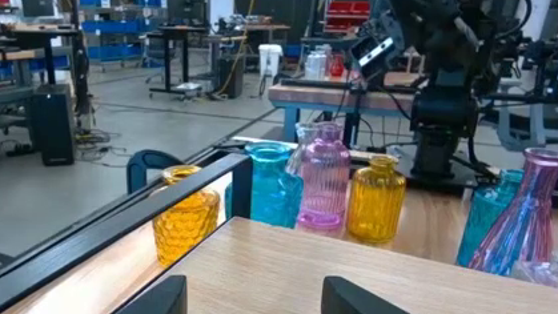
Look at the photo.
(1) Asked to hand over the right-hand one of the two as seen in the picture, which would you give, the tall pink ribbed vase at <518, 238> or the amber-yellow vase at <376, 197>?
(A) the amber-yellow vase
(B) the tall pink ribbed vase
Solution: B
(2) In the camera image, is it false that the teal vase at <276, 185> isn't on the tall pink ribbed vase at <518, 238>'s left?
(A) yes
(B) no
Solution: A
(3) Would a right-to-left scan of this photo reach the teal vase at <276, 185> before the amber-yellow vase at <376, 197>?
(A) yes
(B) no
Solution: B
